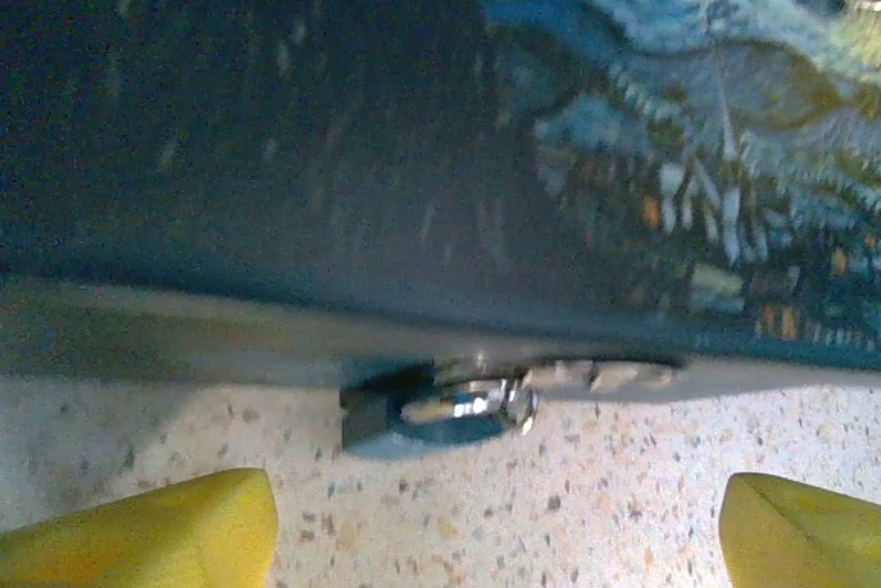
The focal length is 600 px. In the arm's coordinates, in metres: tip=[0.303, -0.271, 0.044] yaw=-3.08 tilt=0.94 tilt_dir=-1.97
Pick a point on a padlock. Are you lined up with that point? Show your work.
Padlock: at (437, 407)
Where the gripper would land if it went straight down: (413, 500)
Offset right in the image ≈ -0.013 m (measured parallel to the ground, though from here the point appears right of the landing spot)
Offset up in the image ≈ 0.013 m
Image right, in the arm's axes = (cos(yaw), sin(yaw)) = (cos(-3.08), sin(-3.08)) = (-0.998, -0.062)
Image up, in the arm's axes = (-sin(yaw), cos(yaw)) = (0.062, -0.998)
Move = offset right * image right + offset up * image up = -0.013 * (-0.998, -0.062) + 0.013 * (0.062, -0.998) = (0.014, -0.012) m
Goal = tip + move = (0.303, -0.271) + (0.014, -0.012) = (0.317, -0.283) m
Length of the move = sqrt(0.014^2 + (-0.012)^2) = 0.018 m
Lined up (within 0.02 m)? 0.018 < 0.02, so yes
